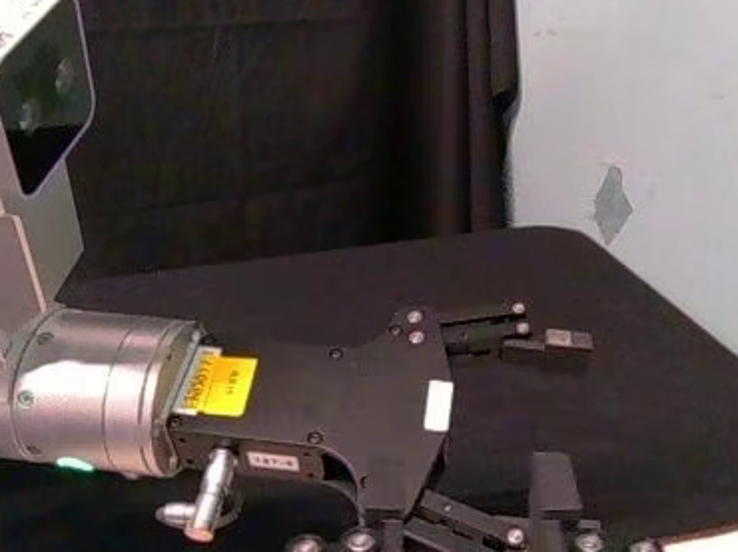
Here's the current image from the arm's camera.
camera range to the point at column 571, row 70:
29.6 inches
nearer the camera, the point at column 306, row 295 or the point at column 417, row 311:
the point at column 417, row 311
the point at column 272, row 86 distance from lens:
35.8 inches
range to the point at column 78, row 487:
17.4 inches
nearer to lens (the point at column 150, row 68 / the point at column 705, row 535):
the point at column 705, row 535
